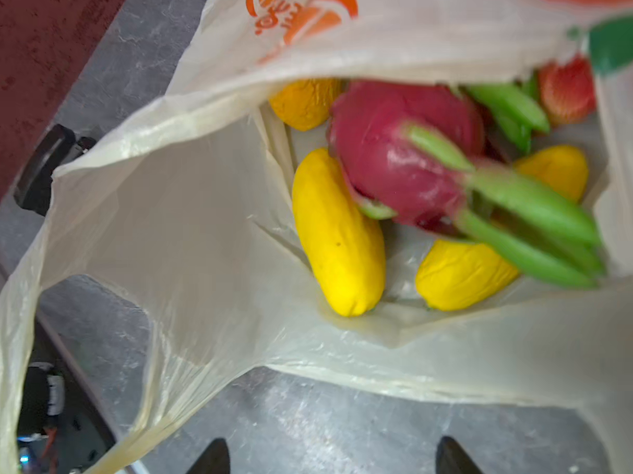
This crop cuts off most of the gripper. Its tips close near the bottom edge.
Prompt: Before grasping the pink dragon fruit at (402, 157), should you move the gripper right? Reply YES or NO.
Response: YES.

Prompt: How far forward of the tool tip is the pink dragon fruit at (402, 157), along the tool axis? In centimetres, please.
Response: 12.9 centimetres.

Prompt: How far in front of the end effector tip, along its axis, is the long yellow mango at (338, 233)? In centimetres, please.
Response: 15.1 centimetres.

